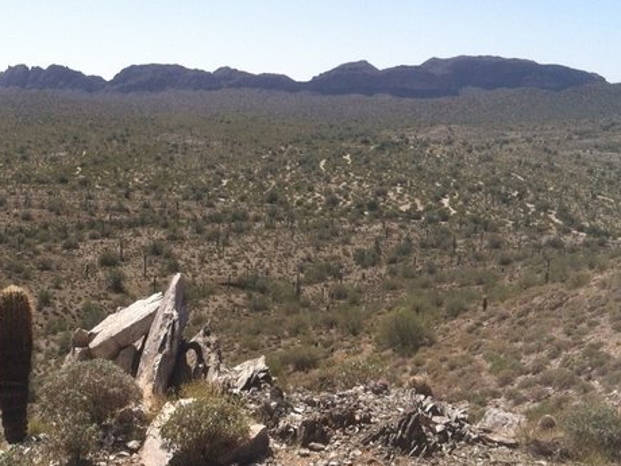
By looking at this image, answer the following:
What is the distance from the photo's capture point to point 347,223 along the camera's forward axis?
4330 centimetres

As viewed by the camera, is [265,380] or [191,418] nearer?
[191,418]

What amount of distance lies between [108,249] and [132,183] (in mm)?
16283

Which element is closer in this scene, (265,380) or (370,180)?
(265,380)

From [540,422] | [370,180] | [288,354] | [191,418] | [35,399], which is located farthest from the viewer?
[370,180]

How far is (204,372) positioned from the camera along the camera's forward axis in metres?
13.3

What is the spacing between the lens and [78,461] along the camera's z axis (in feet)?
33.4

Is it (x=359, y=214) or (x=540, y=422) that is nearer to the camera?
(x=540, y=422)

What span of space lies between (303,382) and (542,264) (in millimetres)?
17026

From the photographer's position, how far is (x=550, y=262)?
30.7 metres

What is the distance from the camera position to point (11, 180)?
4949cm

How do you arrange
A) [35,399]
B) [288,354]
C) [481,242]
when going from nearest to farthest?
[35,399]
[288,354]
[481,242]

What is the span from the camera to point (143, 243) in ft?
121

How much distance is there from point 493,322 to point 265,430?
43.9 feet

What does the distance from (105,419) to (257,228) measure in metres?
29.9

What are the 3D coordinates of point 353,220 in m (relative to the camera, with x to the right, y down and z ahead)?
(2.57, -0.78, 43.77)

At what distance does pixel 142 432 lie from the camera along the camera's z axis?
1108 cm

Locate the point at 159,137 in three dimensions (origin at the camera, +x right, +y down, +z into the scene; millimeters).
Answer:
(-16437, -10449, 73619)

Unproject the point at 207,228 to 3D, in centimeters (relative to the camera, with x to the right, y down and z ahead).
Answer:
(-613, -24, 4034)

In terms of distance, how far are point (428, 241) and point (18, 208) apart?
82.7 feet

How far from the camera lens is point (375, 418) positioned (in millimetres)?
11309

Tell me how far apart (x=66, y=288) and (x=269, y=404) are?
2127cm

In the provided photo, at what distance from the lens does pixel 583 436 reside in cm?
1088
